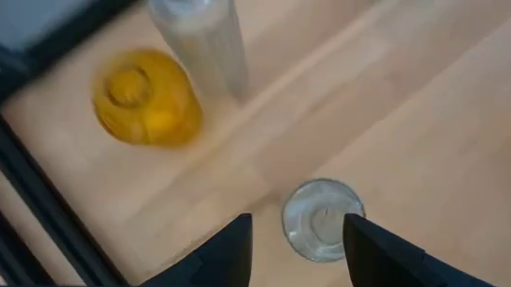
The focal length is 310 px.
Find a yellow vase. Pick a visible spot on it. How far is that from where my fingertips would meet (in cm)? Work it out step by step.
Where the fingertips would meet: pixel (297, 225), depth ≈ 11.0 cm
Yellow vase: pixel (148, 109), depth ≈ 20.5 cm
Ahead = object depth − fingertip depth = 20.5 − 11.0 = 9.5 cm
Right of the fingertips ≈ -9.2 cm
Down from the fingertips ≈ -6.2 cm
Total distance = √(ahead² + right² + down²) = √(9.5² + (-9.2)² + (-6.2)²) = 14.6 cm
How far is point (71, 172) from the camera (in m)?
0.29
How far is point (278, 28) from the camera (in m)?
0.30
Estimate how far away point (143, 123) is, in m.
0.21
